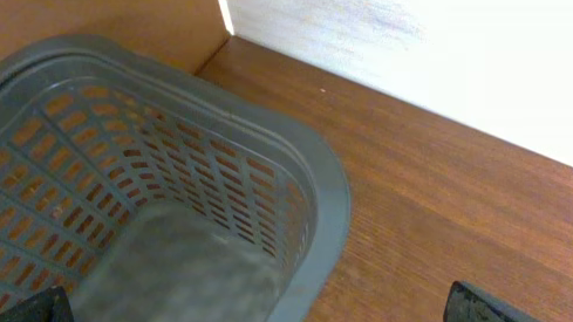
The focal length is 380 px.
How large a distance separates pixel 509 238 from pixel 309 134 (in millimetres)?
374

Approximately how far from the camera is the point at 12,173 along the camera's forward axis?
0.343 meters

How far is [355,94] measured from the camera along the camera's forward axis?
616 millimetres

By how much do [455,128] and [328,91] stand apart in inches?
7.71

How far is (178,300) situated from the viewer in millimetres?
459

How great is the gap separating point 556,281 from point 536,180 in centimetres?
13.2

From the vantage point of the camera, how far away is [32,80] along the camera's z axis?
30.8 centimetres

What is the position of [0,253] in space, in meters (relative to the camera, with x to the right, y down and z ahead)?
(-0.286, 0.093, 0.357)

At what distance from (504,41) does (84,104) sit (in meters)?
0.455

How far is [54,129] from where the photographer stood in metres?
0.342

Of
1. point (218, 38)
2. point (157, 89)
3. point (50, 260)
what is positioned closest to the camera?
point (157, 89)

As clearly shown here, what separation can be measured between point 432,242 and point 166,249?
1.127 feet

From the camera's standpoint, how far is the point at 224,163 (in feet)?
1.059

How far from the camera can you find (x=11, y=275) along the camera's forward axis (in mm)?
374

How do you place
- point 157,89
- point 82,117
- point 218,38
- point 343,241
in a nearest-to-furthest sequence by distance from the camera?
1. point 343,241
2. point 157,89
3. point 82,117
4. point 218,38

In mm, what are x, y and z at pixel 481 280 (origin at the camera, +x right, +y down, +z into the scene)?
(232, 143, 465)

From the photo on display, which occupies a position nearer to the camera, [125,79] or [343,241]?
[343,241]

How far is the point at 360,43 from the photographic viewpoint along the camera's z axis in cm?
56.3

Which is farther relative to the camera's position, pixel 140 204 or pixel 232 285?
pixel 140 204

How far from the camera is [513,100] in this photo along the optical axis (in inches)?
19.68

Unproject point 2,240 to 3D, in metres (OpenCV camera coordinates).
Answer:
(-0.276, 0.077, 0.348)

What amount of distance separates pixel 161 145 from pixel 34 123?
0.118 m

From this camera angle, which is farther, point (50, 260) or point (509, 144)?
point (509, 144)
